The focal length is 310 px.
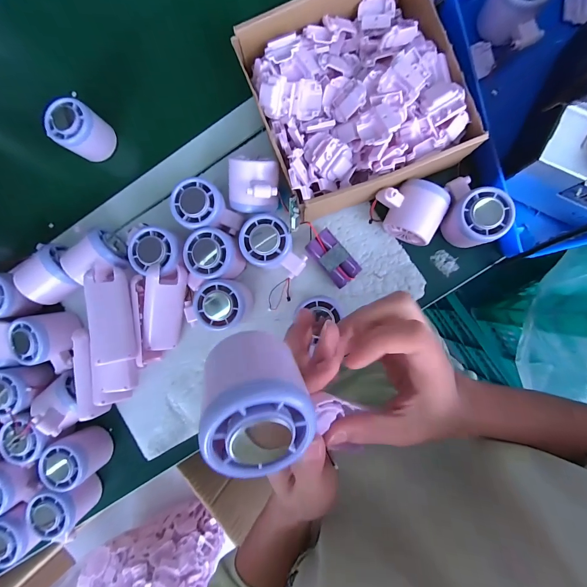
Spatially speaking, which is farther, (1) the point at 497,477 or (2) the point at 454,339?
(2) the point at 454,339

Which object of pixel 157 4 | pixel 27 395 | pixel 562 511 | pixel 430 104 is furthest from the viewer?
pixel 157 4

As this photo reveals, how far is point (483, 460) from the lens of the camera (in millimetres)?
249

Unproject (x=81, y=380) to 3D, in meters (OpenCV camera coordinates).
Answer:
(-0.247, 0.101, 0.360)

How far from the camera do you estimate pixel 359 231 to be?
0.369 metres

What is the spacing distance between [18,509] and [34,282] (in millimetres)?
282

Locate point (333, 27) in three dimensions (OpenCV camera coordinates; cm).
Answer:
(4.3, -28.2, 32.2)

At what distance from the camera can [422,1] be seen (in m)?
0.309

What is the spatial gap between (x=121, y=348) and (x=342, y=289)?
259 millimetres

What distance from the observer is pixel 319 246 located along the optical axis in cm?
35.7

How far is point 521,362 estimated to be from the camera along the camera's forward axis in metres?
0.484

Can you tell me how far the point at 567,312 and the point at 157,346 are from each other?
53.3 centimetres

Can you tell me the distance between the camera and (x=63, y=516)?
14.24 inches

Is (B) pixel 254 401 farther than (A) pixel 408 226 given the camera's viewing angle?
No

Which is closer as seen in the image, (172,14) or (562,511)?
(562,511)

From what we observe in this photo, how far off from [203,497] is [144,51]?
2.891 ft

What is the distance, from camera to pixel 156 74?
698mm

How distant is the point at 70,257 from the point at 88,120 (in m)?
0.165

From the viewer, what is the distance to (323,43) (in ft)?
1.083

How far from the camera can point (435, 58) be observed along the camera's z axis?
1.004ft

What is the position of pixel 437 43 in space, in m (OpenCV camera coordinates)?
(0.147, -0.255, 0.309)

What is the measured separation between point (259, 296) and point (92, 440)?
0.275 meters

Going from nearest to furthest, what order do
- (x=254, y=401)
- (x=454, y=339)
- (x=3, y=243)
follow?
(x=254, y=401) → (x=3, y=243) → (x=454, y=339)
